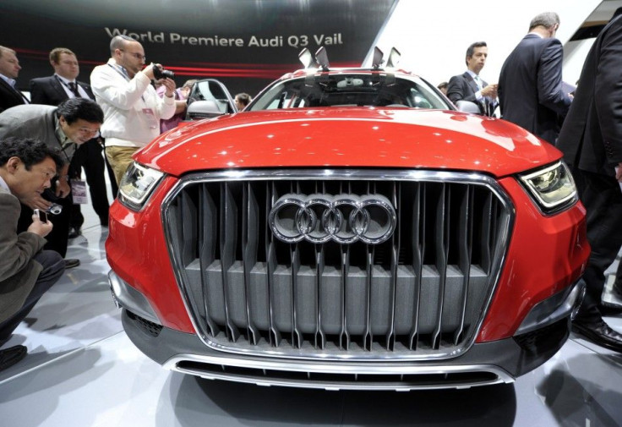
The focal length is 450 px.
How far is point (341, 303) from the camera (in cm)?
153.1
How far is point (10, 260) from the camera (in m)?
2.04
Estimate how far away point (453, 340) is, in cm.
157.4
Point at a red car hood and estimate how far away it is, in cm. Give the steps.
Position in the image: (348, 141)
Endpoints: (139, 155), (554, 148)
Size in the image = sqrt((554 - 139)^2 + (155 - 148)^2) = 415 px
True size: about 146.6 cm
Distance from the camera = focal length * true size / size in the image = 450 * 146.6 / 415 = 159.0 cm
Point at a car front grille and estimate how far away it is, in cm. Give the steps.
Position in the image: (337, 273)
Endpoints: (172, 260), (502, 263)
Size in the image = sqrt((502 - 172)^2 + (263 - 260)^2) = 330 px
True size: about 112.2 cm
Distance from the camera = focal length * true size / size in the image = 450 * 112.2 / 330 = 153.0 cm
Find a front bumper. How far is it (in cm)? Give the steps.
Position in the image: (349, 373)
Endpoints: (136, 346), (542, 363)
Size in the image = sqrt((542 - 136)^2 + (363 - 346)^2) = 406 px
True size: about 142.8 cm
Distance from the camera = focal length * true size / size in the image = 450 * 142.8 / 406 = 158.3 cm
